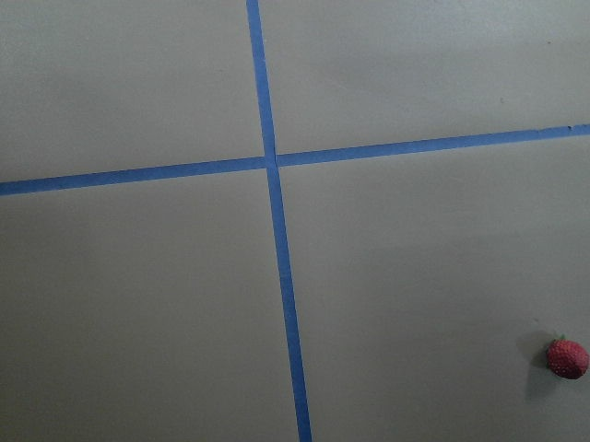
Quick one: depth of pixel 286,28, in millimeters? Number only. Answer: 354
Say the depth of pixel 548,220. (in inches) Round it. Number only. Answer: 14
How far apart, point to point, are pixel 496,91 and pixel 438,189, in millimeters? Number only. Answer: 101
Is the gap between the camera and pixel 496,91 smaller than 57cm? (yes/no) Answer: yes
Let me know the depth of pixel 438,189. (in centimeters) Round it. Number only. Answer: 36
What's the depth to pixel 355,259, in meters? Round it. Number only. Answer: 0.35
